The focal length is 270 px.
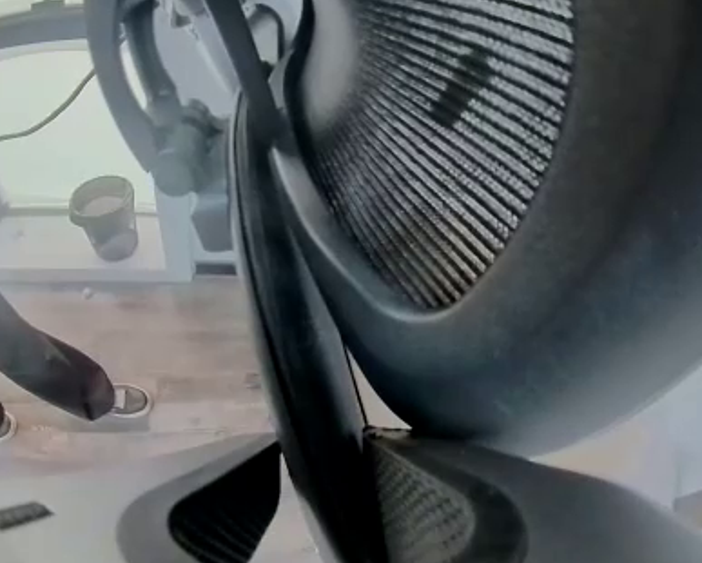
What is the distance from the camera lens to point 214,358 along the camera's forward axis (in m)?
0.979

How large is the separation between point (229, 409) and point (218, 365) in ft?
0.587

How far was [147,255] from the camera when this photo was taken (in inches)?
39.84

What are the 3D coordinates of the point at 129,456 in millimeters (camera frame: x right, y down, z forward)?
(-727, 582, 636)

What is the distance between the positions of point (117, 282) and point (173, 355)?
448 mm

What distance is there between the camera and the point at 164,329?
95.1 centimetres

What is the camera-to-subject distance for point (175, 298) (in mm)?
1048

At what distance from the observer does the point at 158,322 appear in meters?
0.958

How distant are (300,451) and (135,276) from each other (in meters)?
1.284

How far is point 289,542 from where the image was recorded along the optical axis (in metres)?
0.707

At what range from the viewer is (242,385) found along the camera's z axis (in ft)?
3.164

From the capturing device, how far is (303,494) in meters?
0.078

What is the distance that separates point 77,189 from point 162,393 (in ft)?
2.800

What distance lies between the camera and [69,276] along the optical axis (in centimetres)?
82.7

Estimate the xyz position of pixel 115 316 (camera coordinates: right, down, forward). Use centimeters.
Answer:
(-96.1, 13.5, 88.0)

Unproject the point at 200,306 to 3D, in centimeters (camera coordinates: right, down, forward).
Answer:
(-65.5, 10.3, 108.4)

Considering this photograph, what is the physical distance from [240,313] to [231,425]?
48.4cm
